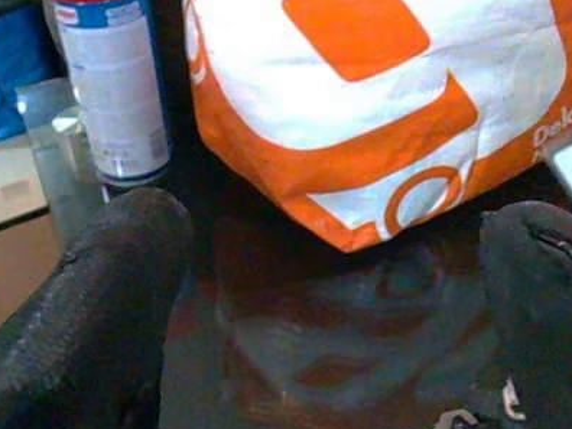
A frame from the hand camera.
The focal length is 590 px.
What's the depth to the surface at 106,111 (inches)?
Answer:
Approx. 15.8 inches.
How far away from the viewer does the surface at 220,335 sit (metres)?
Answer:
Approx. 0.353 metres.
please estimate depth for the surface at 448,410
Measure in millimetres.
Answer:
Approx. 310 millimetres.
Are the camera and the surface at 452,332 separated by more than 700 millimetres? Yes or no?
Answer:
No.
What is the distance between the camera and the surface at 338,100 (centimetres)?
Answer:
Approx. 31.6 centimetres.
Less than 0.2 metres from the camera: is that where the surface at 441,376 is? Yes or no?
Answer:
No.
